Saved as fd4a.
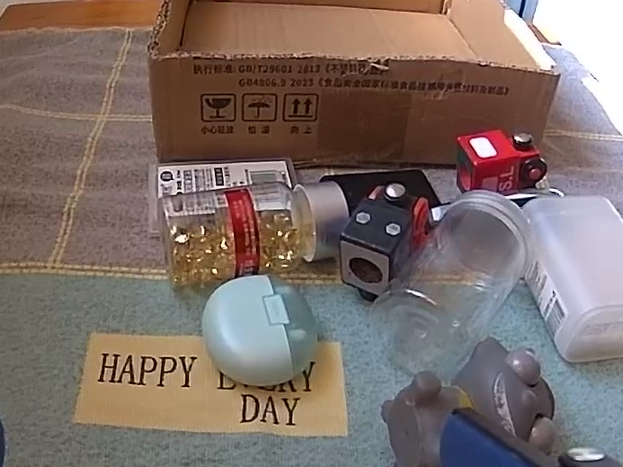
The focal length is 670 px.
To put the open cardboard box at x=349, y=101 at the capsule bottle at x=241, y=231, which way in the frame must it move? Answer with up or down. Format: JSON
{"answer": "down"}
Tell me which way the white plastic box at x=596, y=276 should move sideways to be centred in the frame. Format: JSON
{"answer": "left"}
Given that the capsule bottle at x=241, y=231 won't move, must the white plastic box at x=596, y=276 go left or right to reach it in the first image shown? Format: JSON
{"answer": "left"}
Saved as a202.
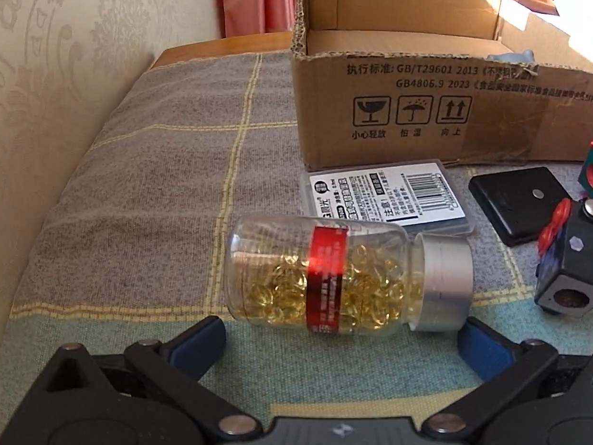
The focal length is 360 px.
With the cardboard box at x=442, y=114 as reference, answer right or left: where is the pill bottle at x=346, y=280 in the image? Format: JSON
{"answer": "left"}
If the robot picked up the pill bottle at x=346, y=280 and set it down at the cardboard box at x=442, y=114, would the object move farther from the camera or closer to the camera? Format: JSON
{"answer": "farther"}
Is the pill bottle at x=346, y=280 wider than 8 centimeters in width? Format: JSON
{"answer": false}
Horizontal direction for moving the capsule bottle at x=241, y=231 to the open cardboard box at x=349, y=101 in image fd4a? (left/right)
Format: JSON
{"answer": "right"}
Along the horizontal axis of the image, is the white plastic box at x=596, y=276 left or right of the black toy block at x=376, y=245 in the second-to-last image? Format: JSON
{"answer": "right"}
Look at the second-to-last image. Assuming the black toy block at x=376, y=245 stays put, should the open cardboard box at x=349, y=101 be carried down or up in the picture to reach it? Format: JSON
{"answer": "down"}
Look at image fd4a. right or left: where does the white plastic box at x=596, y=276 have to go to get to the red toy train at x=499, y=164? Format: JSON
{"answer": "left"}
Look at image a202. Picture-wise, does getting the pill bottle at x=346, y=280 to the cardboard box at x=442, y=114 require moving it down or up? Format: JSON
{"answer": "up"}
